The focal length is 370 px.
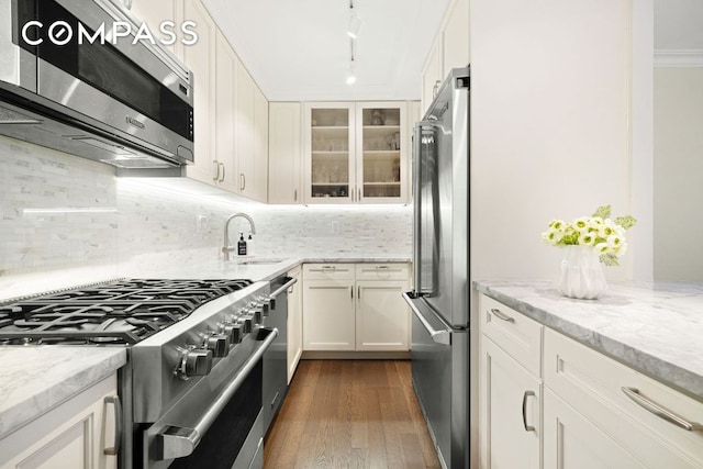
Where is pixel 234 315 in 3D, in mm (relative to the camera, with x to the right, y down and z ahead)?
(-390, 271, 1244)

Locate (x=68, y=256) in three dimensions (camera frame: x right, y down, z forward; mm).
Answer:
(-1085, 84, 1433)

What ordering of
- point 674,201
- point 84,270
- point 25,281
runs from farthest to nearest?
point 674,201 → point 84,270 → point 25,281

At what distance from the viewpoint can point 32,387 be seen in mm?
545

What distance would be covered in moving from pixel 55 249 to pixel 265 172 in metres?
2.25

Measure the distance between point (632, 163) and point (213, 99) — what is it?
83.0 inches

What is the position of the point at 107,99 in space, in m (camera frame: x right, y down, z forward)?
(-0.72, -0.40, 1.10)

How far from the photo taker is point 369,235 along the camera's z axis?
390 centimetres

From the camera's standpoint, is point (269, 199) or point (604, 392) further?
point (269, 199)

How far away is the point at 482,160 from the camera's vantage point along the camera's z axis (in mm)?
1609

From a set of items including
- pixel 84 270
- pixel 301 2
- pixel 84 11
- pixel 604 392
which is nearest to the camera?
pixel 604 392

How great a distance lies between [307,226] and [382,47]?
1889mm

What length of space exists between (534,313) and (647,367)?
43 cm

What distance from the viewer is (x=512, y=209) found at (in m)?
1.62

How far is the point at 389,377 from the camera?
3.01 metres

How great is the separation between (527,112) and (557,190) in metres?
0.36

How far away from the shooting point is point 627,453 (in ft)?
2.32

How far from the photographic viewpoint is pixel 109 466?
68 cm

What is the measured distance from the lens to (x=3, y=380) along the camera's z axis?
1.87 ft

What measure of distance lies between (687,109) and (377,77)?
250 cm

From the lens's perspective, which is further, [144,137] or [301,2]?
[301,2]

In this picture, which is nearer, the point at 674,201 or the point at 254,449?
the point at 254,449

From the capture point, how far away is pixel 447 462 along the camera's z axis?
5.38ft
